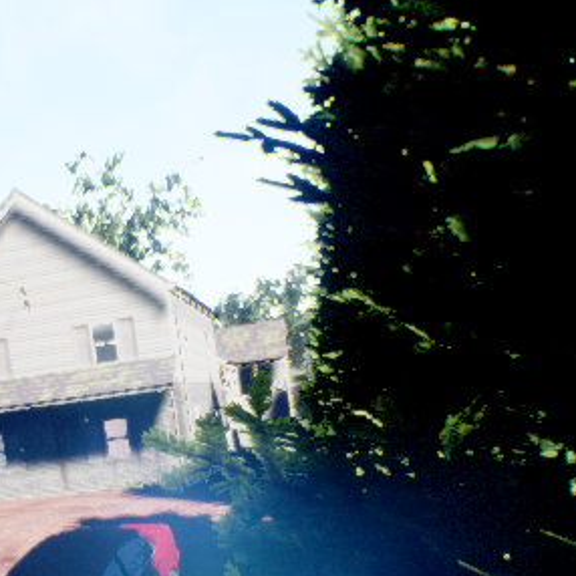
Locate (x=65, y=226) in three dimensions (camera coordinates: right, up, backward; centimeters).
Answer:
(-806, 221, -2310)

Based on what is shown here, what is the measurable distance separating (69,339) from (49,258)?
3.09 m

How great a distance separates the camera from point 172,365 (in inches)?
871

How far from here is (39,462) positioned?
22.3 m

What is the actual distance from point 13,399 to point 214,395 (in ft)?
35.3

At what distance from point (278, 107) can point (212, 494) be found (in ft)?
47.6

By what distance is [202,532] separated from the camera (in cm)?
1244

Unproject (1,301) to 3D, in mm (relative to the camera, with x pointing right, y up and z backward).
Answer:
(-10808, -407, -23205)

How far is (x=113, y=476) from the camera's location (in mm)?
22101

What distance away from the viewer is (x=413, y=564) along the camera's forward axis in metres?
2.75

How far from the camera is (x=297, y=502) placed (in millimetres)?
2382

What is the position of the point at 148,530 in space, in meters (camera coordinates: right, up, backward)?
(-1.98, -3.49, -8.68)

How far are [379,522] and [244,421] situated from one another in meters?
0.74

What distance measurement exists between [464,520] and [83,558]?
6.02 meters

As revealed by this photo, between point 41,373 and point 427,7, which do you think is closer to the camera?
point 427,7

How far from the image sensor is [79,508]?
643 inches

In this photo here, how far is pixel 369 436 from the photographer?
223 centimetres

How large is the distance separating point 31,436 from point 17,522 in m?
7.96

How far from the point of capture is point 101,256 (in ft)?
76.4
